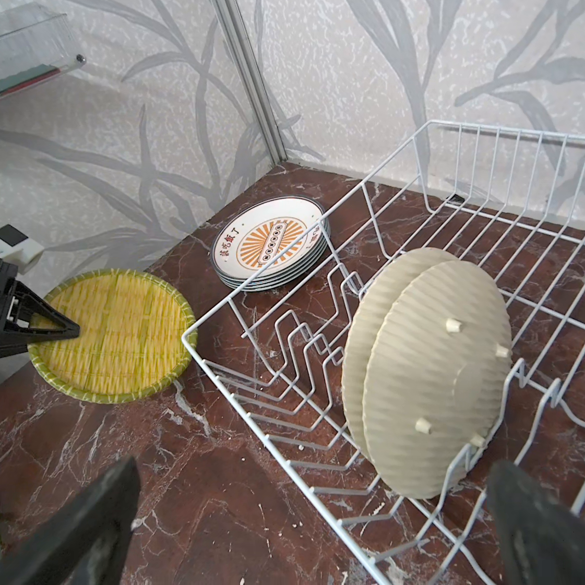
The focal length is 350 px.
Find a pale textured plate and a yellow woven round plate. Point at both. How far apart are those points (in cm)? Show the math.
Pale textured plate: at (437, 372), depth ~ 25.2 cm
Yellow woven round plate: at (128, 355), depth ~ 42.3 cm
Offset in the image plane ~ 31.1 cm
Depth offset = 42.3 - 25.2 = 17.1 cm
Distance = sqrt(offset in the image plane**2 + depth offset**2) = sqrt(31.1**2 + 17.1**2) = 35.5 cm
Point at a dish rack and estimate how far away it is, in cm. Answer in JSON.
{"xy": [569, 212], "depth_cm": 48.7}
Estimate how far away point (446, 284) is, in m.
0.265
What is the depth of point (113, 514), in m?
0.084
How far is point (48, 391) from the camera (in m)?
0.540
